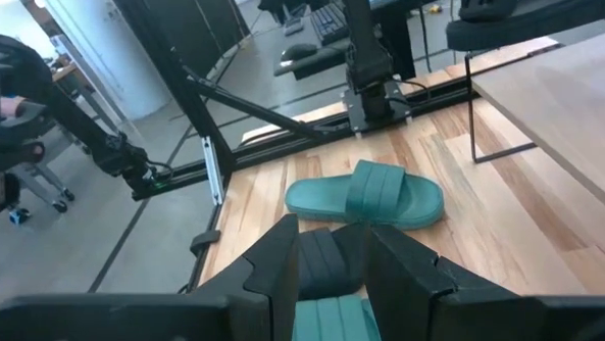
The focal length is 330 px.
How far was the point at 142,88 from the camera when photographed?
172.27 inches

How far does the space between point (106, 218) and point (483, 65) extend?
290.6 cm

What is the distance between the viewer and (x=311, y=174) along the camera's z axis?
67.3 centimetres

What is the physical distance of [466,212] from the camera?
1.525 ft

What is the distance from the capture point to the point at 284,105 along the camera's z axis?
10.494ft

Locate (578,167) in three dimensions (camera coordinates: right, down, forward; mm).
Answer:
(233, -2, 279)

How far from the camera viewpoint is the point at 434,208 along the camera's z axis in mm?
456

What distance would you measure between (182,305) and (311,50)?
3.656ft

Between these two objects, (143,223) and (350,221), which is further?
(143,223)

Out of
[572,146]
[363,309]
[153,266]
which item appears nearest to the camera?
[572,146]

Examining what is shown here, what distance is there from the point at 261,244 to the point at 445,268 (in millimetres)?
42

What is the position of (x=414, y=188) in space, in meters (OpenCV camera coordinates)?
(0.168, 0.027, 0.499)

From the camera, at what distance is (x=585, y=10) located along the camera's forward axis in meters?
0.28

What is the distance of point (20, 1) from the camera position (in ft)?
11.60

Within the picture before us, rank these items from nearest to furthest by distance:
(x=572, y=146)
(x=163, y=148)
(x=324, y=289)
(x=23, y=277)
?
1. (x=572, y=146)
2. (x=324, y=289)
3. (x=23, y=277)
4. (x=163, y=148)

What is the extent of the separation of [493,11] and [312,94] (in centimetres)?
296.7

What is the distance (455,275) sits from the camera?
2.60 inches

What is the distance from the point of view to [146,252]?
7.098 feet

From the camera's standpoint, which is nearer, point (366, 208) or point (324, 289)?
point (324, 289)

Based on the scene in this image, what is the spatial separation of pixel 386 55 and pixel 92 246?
266.4cm

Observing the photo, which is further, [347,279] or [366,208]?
[366,208]

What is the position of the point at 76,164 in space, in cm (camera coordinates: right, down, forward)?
(-284.2, -7.1, 408.0)

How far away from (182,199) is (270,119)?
204.2 cm
